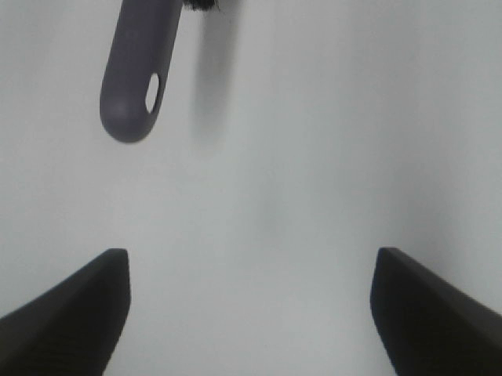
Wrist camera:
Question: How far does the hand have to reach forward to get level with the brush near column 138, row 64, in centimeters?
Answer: 12.0 cm forward.

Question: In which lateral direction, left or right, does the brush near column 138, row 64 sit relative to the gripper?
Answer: left

